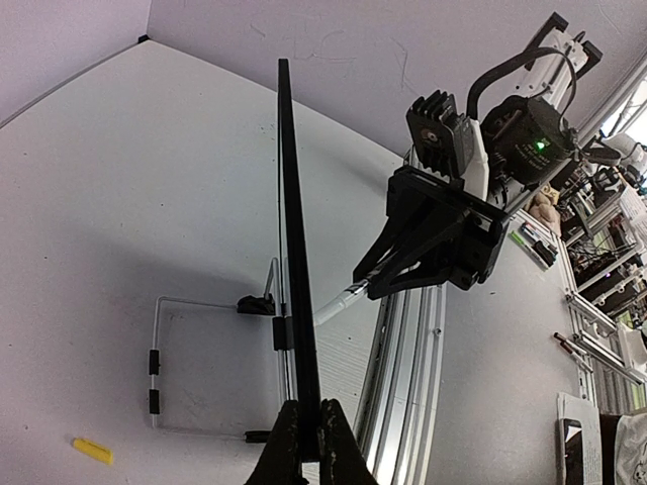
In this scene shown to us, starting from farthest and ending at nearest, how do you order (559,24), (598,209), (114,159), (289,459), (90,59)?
1. (598,209)
2. (90,59)
3. (114,159)
4. (559,24)
5. (289,459)

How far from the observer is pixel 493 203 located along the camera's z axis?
0.259m

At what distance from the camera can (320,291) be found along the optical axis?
0.467 m

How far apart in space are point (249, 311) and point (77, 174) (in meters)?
0.328

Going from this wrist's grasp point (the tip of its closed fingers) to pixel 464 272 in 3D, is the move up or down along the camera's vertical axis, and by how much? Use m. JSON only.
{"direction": "up", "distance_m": 0.024}

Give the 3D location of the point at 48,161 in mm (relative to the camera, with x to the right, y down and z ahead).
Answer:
(-409, -115, 410)

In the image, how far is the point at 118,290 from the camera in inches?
14.08

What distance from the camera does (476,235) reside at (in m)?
0.232

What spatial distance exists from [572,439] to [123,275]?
0.787 metres

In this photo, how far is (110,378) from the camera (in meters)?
0.298

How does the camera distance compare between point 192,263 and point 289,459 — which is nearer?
point 289,459

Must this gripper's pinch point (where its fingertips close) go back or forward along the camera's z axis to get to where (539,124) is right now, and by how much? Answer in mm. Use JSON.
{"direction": "forward", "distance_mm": 123}

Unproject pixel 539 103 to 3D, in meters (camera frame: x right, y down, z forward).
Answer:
(0.192, -0.113, 0.237)

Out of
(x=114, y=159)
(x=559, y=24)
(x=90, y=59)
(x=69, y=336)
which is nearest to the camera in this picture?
(x=69, y=336)

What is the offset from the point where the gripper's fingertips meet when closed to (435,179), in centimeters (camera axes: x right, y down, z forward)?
(9.3, -9.6, 15.9)

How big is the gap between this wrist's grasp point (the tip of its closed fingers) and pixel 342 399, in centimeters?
32.7

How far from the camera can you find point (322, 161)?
64.3 cm

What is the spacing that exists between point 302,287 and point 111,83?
2.292 ft

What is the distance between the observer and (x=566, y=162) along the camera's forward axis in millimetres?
219

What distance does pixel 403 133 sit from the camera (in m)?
0.768

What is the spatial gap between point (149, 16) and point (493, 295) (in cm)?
104.1

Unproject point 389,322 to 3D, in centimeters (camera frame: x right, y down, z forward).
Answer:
(10.7, 12.4, 47.6)

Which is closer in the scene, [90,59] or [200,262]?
[200,262]

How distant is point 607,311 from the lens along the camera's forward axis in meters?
1.593

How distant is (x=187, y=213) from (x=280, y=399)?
0.276 meters

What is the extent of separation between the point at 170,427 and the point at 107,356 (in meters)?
0.102

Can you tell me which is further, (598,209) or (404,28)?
(598,209)
